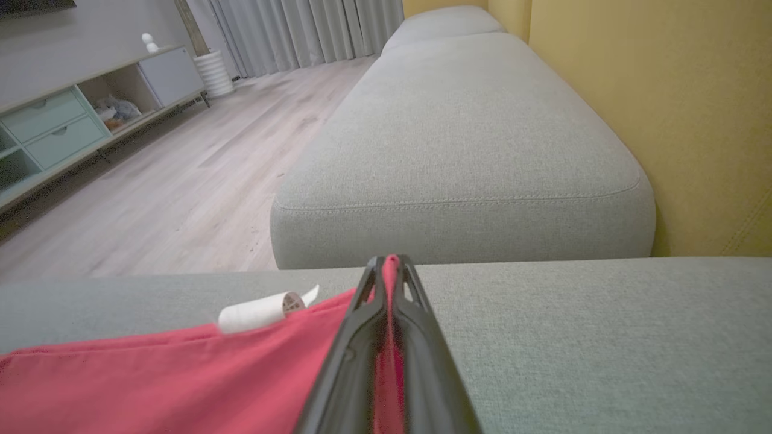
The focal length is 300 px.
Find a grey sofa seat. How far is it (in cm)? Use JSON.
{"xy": [465, 166], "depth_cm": 40.5}
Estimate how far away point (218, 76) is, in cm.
269.4
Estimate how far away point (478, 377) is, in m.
0.174
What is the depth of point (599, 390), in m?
0.159
